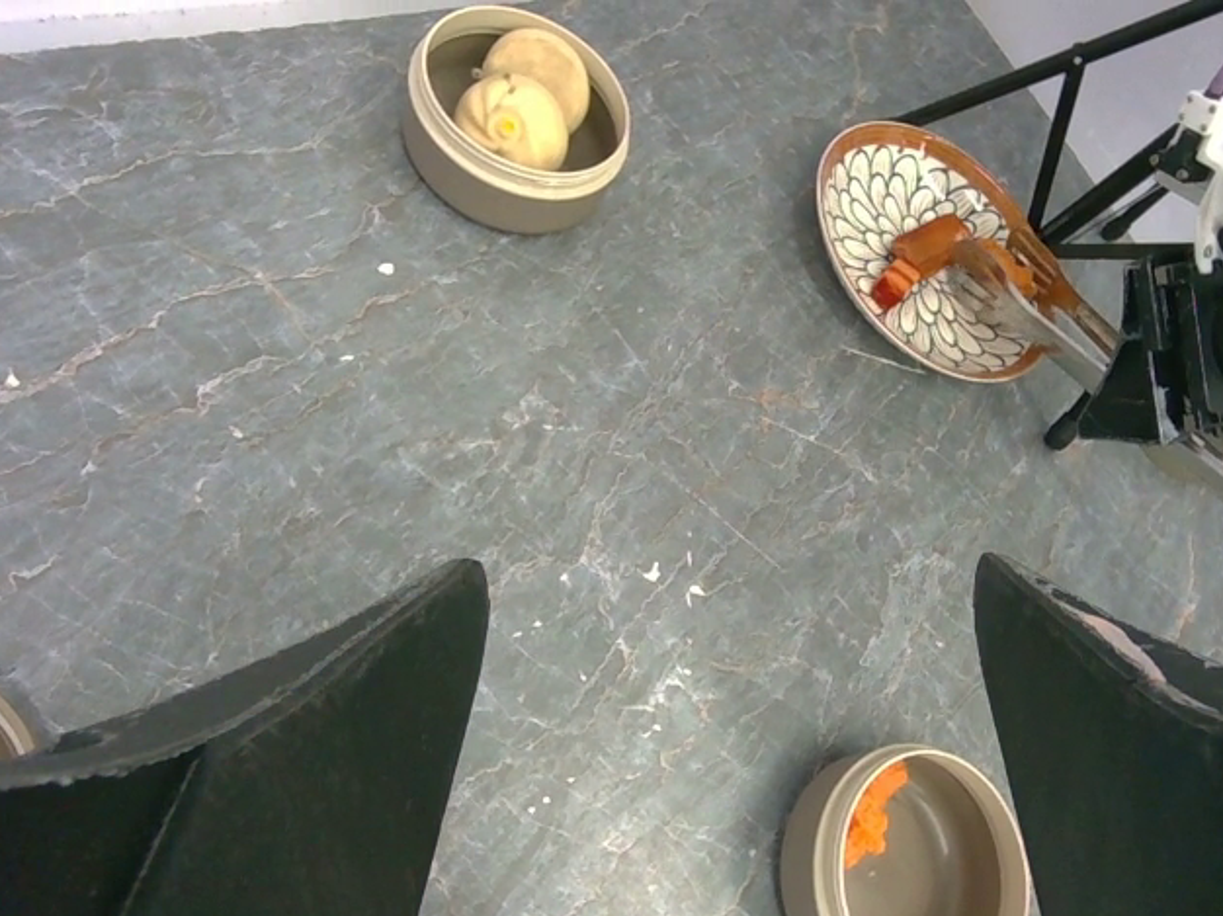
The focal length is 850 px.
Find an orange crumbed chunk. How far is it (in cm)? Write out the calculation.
Location: (866, 831)
Edge pixels: (859, 861), (889, 766)
Apparent span = sqrt((889 - 859)^2 + (861 - 766)^2) = 100 px
Actual span ≈ 4.6 cm
Depth = focal length * actual span / apparent span = 850 * 4.6 / 100 = 39.1 cm
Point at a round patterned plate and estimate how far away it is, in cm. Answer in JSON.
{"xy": [899, 176], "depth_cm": 61.8}
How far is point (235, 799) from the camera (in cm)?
7.4
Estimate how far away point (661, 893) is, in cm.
37.5
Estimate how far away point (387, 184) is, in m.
0.44
